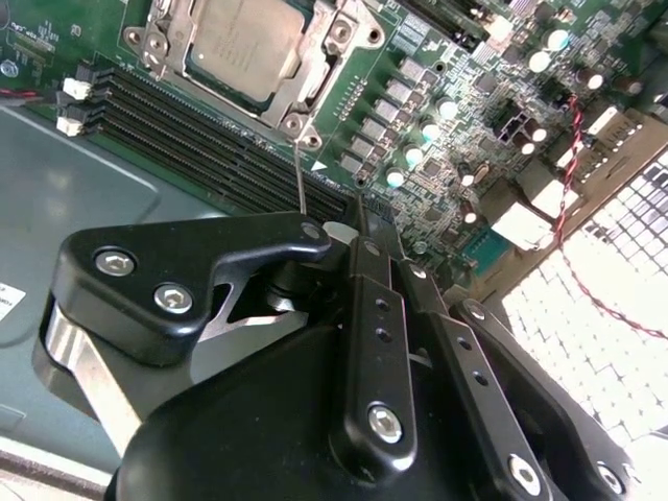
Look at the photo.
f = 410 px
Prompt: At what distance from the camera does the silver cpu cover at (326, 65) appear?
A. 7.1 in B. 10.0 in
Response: A. 7.1 in

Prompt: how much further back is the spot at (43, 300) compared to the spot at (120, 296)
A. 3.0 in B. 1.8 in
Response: A. 3.0 in

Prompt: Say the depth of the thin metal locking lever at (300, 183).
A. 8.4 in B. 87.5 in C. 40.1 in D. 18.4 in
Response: A. 8.4 in

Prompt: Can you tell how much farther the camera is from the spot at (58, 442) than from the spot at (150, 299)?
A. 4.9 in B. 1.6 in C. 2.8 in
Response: B. 1.6 in

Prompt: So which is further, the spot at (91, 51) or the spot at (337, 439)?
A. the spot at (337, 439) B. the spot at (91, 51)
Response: B. the spot at (91, 51)

